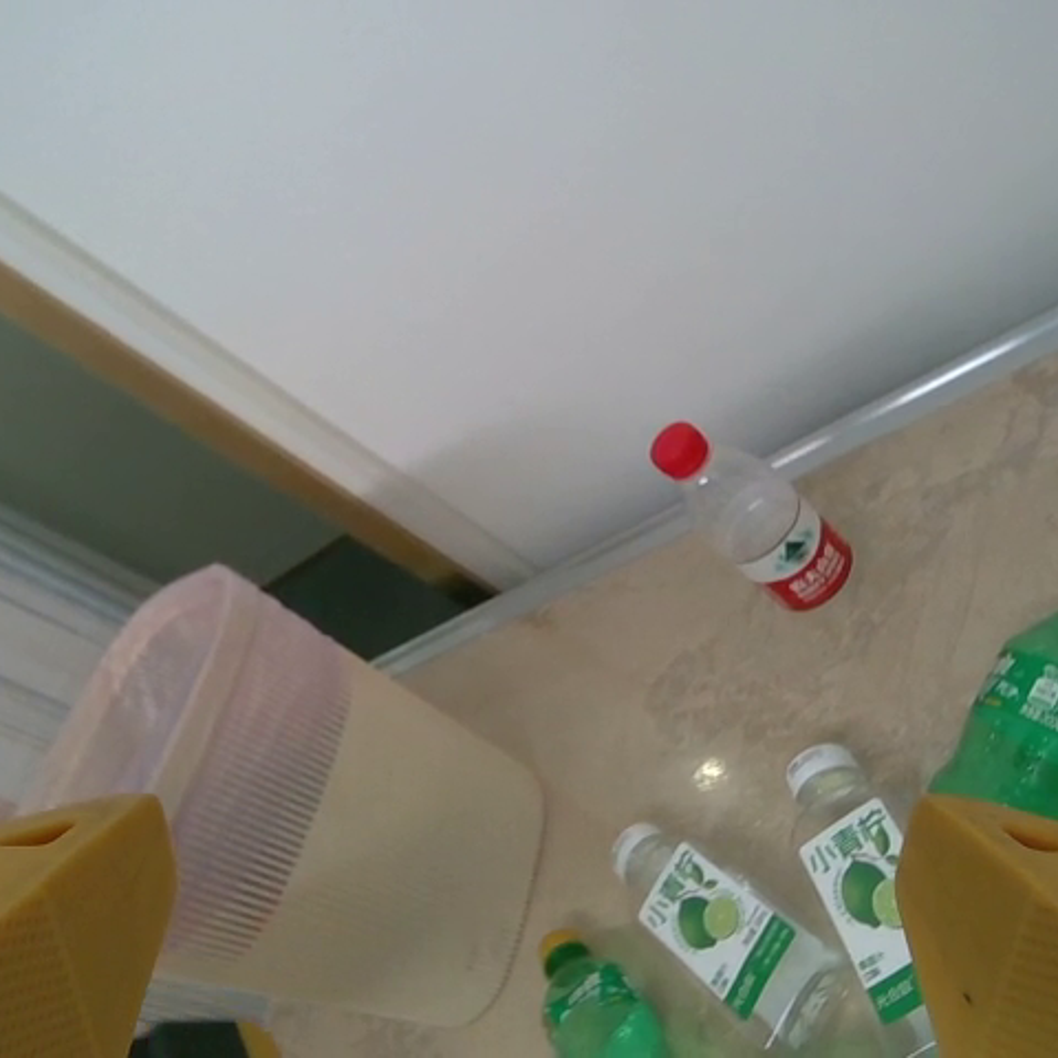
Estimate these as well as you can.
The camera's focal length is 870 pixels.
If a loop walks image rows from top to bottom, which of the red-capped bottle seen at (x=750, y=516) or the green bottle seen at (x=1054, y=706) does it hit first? the red-capped bottle
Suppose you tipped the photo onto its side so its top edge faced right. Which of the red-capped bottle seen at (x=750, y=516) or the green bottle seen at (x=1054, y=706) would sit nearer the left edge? the green bottle
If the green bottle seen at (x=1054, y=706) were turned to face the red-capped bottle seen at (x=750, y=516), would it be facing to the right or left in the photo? left
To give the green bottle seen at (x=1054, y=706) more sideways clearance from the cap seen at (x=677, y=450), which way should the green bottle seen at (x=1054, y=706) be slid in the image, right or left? right
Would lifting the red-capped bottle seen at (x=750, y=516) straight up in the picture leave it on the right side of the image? yes
